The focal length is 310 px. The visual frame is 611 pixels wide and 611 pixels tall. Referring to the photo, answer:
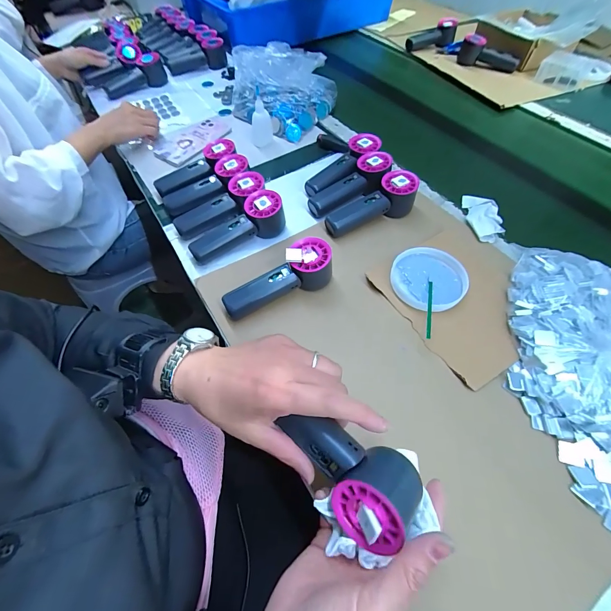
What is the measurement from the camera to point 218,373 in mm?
257

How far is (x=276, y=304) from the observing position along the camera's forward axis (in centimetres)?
43.5

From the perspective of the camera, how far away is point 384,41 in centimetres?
100.5

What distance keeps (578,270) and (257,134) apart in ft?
1.961

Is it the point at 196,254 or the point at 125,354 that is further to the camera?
the point at 196,254

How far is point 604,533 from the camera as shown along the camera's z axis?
0.288 meters

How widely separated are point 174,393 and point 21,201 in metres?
0.482

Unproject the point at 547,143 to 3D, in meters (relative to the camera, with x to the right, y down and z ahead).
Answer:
(0.562, -0.376, 0.727)

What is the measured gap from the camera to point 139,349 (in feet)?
0.907

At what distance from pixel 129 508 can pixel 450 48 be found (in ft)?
4.164

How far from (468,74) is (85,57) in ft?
3.345

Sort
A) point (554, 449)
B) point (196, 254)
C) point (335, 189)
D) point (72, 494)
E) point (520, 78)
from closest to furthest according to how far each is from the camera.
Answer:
point (72, 494) → point (554, 449) → point (196, 254) → point (335, 189) → point (520, 78)

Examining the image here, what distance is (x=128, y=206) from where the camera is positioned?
76.7 cm

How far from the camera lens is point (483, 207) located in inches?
20.49

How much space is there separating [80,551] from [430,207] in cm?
58.7

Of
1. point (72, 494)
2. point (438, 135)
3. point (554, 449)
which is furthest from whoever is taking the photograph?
point (438, 135)

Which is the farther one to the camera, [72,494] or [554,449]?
[554,449]

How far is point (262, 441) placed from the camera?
0.258m

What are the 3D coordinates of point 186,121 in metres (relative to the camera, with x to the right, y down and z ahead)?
(-0.275, -0.426, 0.725)

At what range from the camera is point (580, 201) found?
0.560 m

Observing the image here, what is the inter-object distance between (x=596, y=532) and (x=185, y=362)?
1.329ft

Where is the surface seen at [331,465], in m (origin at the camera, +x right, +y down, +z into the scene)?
(0.020, 0.128, 0.251)

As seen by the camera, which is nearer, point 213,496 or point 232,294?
point 213,496
